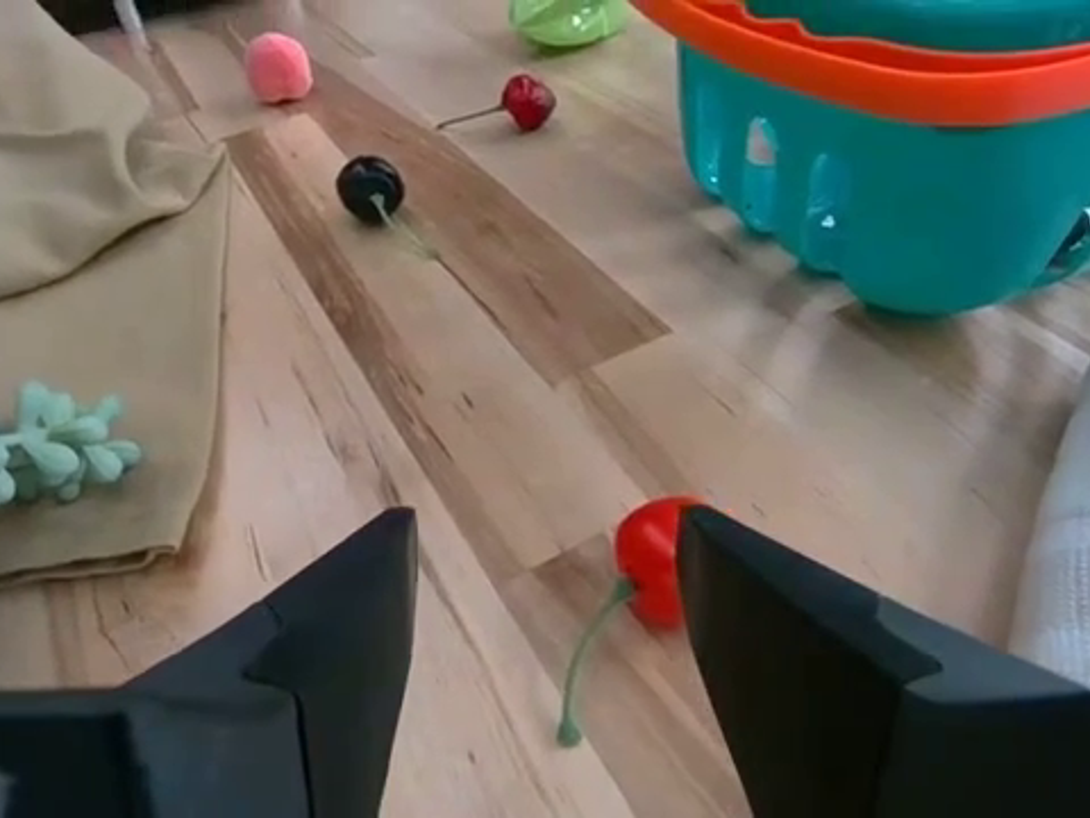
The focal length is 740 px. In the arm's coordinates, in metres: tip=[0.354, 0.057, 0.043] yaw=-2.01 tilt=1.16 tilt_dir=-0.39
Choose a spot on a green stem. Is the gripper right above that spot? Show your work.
Green stem: at (591, 635)
Spot straight below the gripper: (572, 699)
Offset right in the picture: about 0.006 m
Offset up in the picture: about 0.014 m
Picture right, in the arm's axes = (cos(yaw), sin(yaw)) = (cos(-2.01), sin(-2.01)) = (-0.425, -0.905)
Picture up, in the arm's axes = (-sin(yaw), cos(yaw)) = (0.905, -0.425)
Move = offset right * picture right + offset up * picture up = 0.006 * (-0.425, -0.905) + 0.014 * (0.905, -0.425) = (0.010, -0.011) m
New position = tip + move = (0.354, 0.057) + (0.010, -0.011) = (0.364, 0.046) m
Length of the move = sqrt(0.010^2 + (-0.011)^2) = 0.015 m
Lined up (within 0.02 m)? 0.015 < 0.02, so yes
